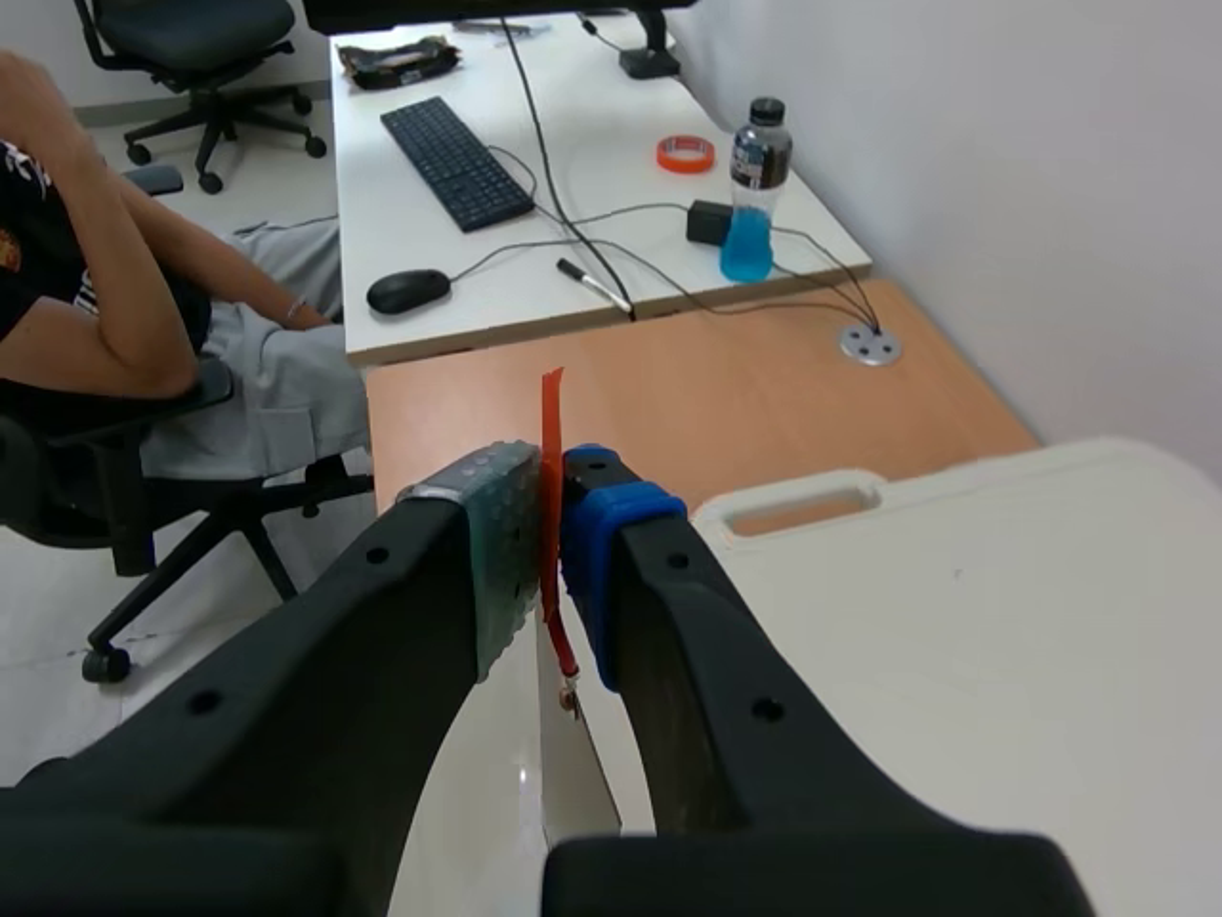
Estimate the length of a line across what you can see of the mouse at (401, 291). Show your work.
Physical span ≈ 9.9 cm
Edges: (369, 305), (444, 275)
Span in pixels = √((444 − 369)² + (305 − 275)²) = 81 px
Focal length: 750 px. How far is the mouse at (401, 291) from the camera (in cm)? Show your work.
Distance = focal length × physical span ÷ span in pixels = 750 × 9.9 ÷ 81 = 91.7 cm
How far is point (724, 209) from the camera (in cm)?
98.1
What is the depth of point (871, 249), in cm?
102.2
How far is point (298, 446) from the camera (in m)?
1.080
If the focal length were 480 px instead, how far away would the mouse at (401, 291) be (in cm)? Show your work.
Distance = focal length × physical span ÷ span in pixels = 480 × 9.9 ÷ 81 = 58.7 cm
